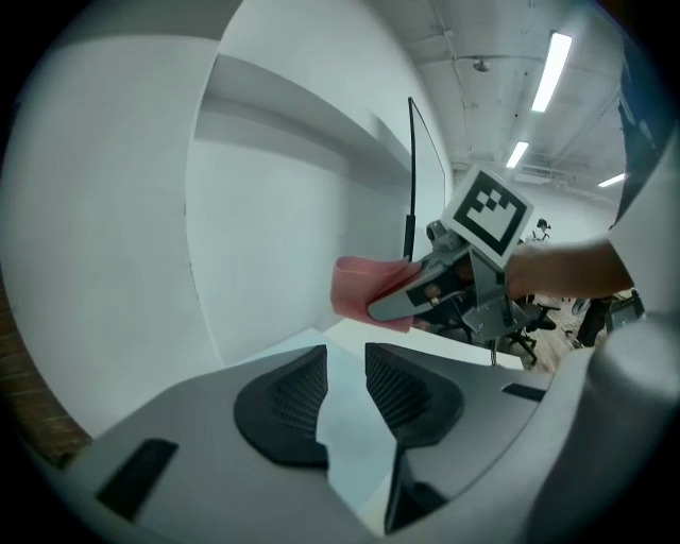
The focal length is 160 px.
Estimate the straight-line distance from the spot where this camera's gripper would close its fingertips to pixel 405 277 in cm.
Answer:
9.2

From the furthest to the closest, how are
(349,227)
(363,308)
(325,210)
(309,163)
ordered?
(349,227), (325,210), (309,163), (363,308)

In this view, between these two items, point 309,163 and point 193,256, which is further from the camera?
point 309,163

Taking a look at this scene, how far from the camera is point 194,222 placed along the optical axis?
12.41 inches

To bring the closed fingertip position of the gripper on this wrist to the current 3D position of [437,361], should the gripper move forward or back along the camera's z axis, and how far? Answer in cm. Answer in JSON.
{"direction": "back", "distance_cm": 3.9}

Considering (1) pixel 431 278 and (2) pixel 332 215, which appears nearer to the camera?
(1) pixel 431 278

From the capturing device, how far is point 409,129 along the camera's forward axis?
2.856ft

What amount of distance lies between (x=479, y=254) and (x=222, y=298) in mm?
544

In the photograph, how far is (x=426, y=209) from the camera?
77.7 cm

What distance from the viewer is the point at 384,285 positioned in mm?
165

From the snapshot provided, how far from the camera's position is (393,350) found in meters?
0.090

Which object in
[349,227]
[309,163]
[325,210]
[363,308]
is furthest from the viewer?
[349,227]

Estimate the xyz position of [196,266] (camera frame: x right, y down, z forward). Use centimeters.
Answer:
(-37.1, -0.6, 33.4)

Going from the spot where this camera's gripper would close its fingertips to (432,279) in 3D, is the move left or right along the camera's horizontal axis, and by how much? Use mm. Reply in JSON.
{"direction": "right", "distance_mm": 77}

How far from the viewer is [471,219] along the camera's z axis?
0.102 metres

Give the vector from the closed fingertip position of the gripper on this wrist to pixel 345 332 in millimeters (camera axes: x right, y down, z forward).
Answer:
(12, 155, 396)

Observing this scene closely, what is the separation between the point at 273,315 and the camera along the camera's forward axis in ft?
1.768

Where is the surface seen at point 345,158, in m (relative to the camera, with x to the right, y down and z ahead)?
(0.028, -0.525, 0.681)

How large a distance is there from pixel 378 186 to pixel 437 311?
980 mm

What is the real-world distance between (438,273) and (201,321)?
0.542 meters

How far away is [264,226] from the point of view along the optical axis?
46.7cm

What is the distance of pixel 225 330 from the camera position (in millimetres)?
413

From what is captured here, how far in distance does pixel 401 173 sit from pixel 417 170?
488mm

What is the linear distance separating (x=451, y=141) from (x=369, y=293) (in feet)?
14.160

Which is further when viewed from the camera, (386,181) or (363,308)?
(386,181)

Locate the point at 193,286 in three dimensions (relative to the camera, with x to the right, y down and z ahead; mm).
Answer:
(-383, 47, 336)

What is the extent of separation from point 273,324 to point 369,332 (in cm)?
34.0
